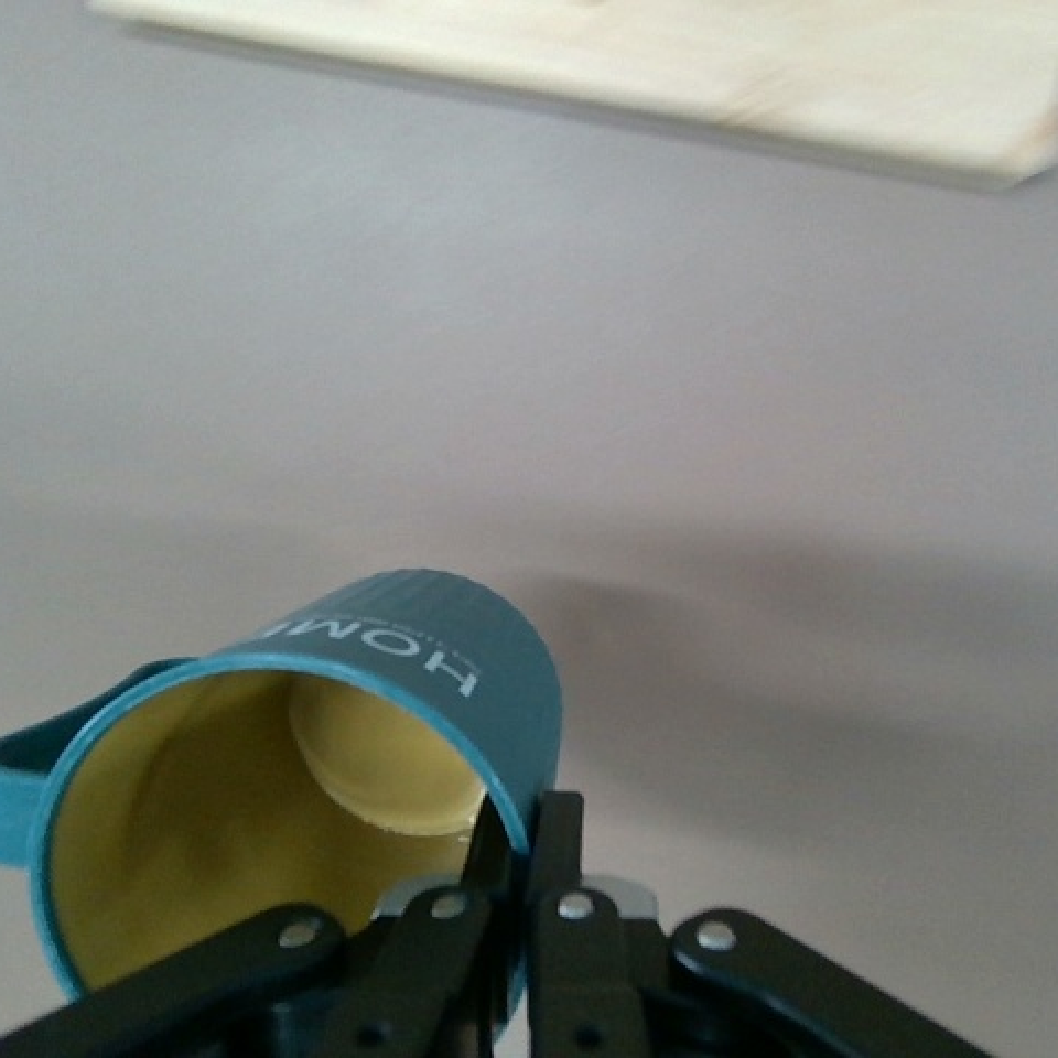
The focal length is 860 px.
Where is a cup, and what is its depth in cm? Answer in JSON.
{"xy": [316, 761], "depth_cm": 22.4}
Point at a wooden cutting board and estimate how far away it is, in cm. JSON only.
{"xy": [957, 89], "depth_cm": 28.3}
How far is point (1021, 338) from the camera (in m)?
0.304
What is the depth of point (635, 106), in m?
0.298
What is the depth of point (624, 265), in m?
0.311
